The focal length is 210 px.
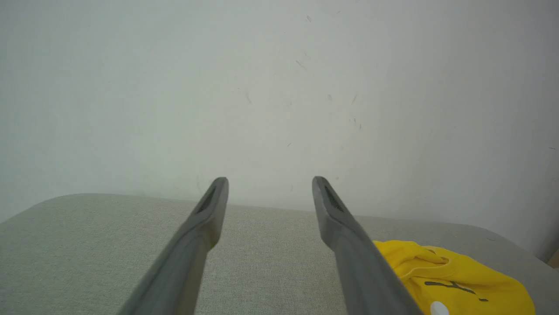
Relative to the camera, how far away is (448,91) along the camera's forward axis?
1.804 feet

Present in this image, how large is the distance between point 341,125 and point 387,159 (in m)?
0.172

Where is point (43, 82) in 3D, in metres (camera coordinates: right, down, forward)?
(-0.571, -0.172, 0.488)

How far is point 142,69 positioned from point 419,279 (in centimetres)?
63.9

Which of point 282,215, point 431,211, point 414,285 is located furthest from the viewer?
point 431,211

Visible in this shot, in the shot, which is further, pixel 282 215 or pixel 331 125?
pixel 331 125

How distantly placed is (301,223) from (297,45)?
40.0cm

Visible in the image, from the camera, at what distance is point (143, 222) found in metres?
0.368

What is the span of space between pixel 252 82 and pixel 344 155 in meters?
0.312

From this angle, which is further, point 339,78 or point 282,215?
point 339,78

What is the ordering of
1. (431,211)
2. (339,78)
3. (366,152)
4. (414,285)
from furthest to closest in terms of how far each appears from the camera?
(431,211), (366,152), (339,78), (414,285)

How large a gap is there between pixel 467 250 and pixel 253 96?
565 millimetres

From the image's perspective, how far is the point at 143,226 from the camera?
0.358 metres

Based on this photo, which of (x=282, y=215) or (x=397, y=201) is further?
(x=397, y=201)

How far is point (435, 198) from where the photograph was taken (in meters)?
0.655

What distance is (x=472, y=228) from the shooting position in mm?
526

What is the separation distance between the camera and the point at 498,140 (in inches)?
23.74

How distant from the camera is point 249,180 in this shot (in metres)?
0.603

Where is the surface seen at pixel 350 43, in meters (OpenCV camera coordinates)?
(0.170, -0.259, 0.504)

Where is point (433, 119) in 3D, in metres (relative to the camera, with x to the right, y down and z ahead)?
(0.418, -0.089, 0.572)

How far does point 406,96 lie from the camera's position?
1.800ft

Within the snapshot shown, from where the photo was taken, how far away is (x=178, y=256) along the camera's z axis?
0.210 ft

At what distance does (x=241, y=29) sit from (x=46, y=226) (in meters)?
0.519
